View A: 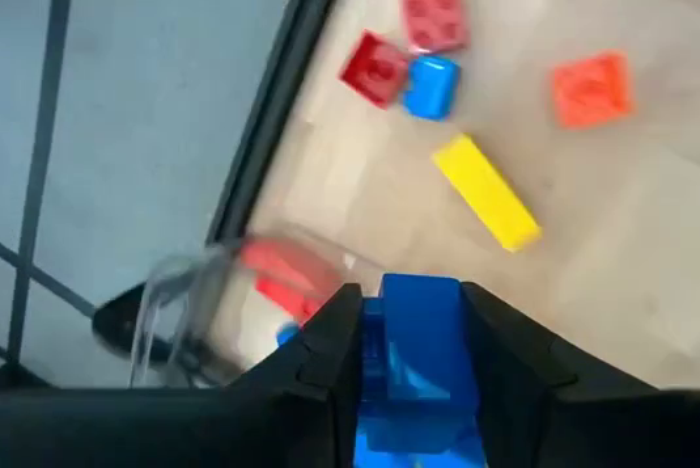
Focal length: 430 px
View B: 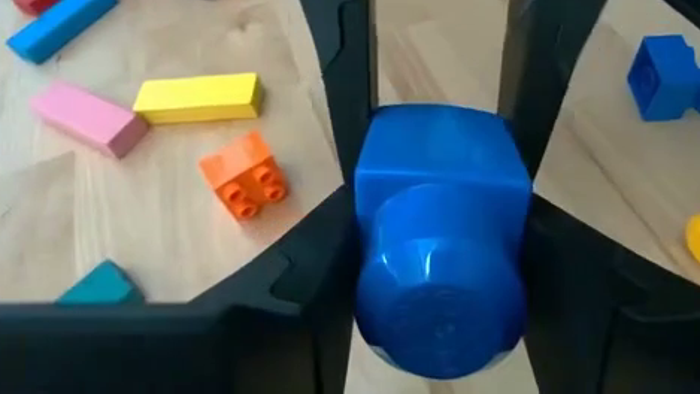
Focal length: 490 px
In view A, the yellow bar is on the right.
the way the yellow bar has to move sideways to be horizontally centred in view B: right.
